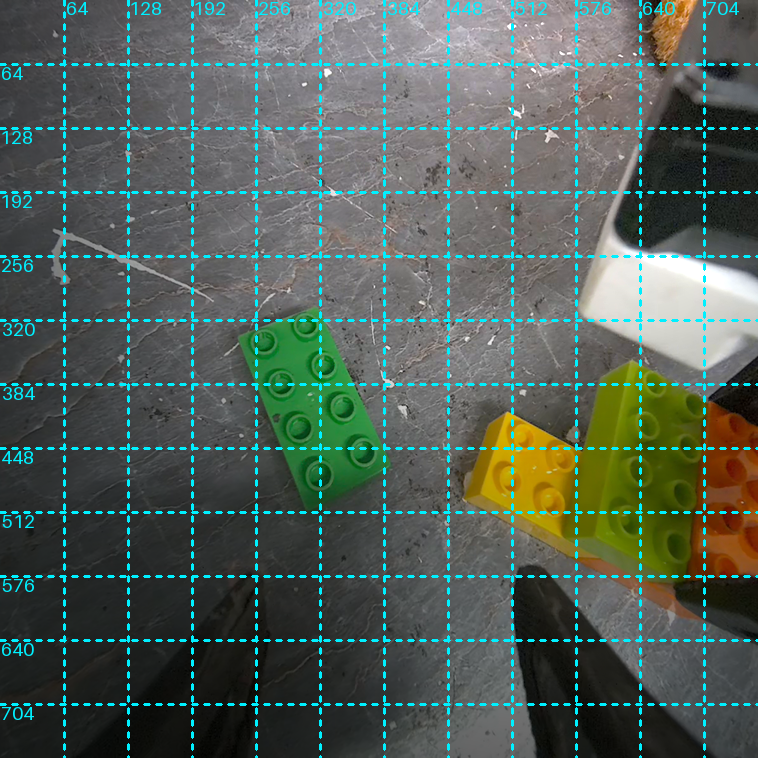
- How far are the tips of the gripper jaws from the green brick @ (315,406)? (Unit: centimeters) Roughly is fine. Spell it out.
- Seven centimetres.
